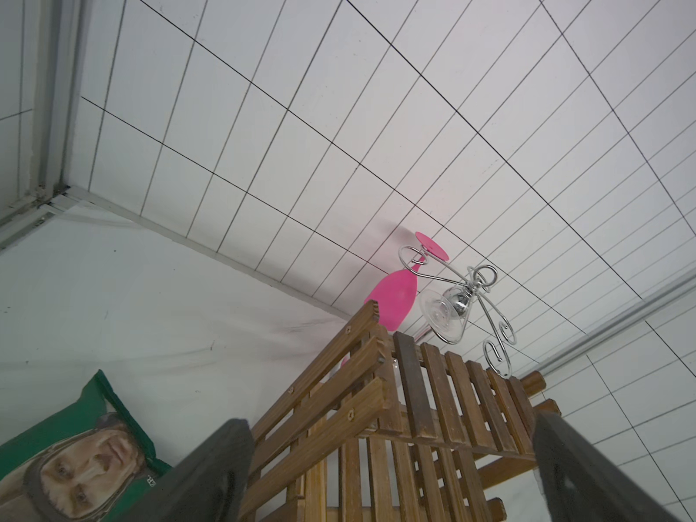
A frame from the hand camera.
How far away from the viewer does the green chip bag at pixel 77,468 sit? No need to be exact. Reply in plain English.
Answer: The camera is separated from the green chip bag at pixel 77,468 by 26 centimetres.
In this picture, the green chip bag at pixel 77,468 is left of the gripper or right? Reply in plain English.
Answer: From the hand's current position, the green chip bag at pixel 77,468 is to the left.
